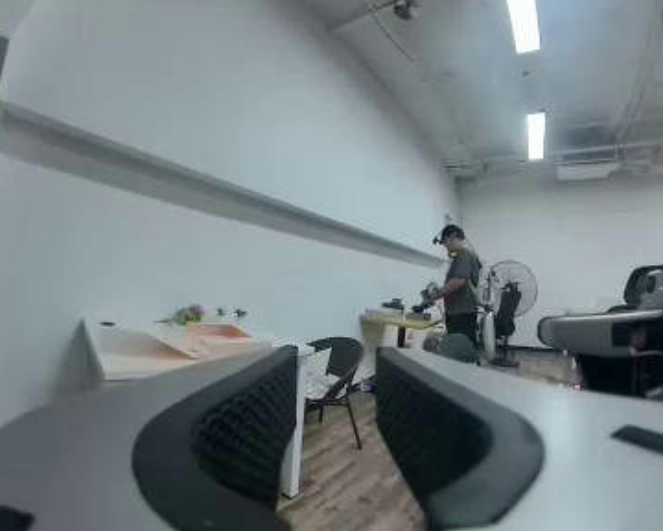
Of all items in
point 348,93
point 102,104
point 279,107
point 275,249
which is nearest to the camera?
point 102,104

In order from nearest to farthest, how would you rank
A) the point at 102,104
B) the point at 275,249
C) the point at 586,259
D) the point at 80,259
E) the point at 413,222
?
1. the point at 102,104
2. the point at 80,259
3. the point at 275,249
4. the point at 413,222
5. the point at 586,259

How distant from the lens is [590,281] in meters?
3.76

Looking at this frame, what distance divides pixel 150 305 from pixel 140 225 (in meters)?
0.37

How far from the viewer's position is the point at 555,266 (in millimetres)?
4095

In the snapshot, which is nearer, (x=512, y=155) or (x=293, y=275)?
(x=293, y=275)

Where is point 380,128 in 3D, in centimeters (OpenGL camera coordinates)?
(49.2, 136.0, -251.9)

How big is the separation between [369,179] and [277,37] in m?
1.39

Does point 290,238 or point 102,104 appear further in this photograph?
point 290,238

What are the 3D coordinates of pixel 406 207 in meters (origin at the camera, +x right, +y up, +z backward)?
(0.852, 0.647, -3.041)

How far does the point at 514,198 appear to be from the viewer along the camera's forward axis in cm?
447.2

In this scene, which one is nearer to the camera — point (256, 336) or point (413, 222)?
point (256, 336)

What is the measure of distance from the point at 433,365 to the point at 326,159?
1.97 metres

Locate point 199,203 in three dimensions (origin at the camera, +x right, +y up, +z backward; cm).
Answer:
(-69.2, 30.7, -135.0)

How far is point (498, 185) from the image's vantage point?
4633 millimetres

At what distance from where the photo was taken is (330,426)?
1.90 m

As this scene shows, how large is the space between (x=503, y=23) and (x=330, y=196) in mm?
2312

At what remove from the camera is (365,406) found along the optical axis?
226.5cm

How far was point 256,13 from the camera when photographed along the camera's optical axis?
49.64 inches

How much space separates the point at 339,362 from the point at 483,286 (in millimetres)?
1483

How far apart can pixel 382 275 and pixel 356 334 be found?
0.70 m

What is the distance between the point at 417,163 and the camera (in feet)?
10.84

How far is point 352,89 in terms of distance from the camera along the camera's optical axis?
6.932 feet
